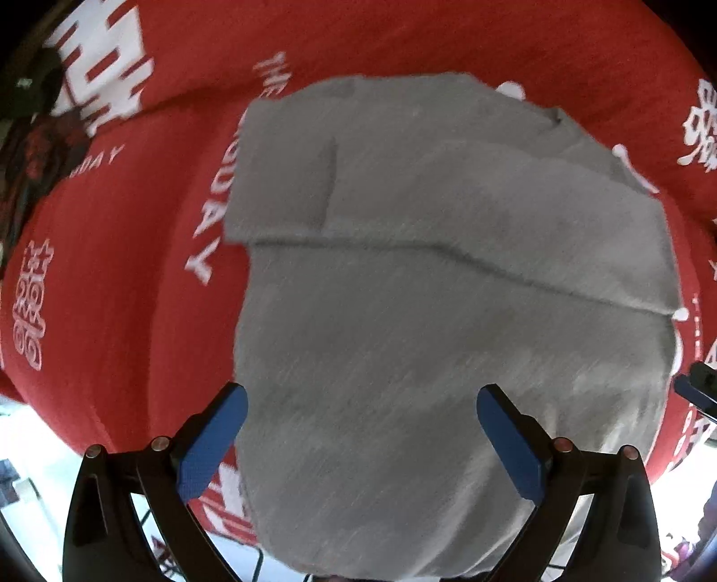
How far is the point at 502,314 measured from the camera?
0.526ft

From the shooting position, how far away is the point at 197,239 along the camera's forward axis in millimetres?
196

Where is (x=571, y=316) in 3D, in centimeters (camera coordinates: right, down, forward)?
(15.5, 0.8, 16.0)

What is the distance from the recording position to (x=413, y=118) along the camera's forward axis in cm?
18.8

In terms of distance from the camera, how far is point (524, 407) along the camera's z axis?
0.15 metres

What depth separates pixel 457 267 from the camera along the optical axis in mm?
167

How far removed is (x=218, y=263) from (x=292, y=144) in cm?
10.6

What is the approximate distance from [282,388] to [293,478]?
0.07m

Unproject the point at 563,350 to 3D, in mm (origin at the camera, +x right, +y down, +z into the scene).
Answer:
(142, 31, 155)

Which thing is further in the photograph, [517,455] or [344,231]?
[344,231]

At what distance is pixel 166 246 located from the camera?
0.21 m

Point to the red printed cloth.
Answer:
(112,268)

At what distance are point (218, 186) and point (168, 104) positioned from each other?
0.643 ft

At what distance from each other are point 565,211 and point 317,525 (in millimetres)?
305

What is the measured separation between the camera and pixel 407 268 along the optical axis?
16.6 cm

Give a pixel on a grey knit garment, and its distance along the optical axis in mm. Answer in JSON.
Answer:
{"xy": [439, 314], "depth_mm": 160}

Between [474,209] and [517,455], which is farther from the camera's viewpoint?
[474,209]

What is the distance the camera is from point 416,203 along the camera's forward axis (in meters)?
0.16
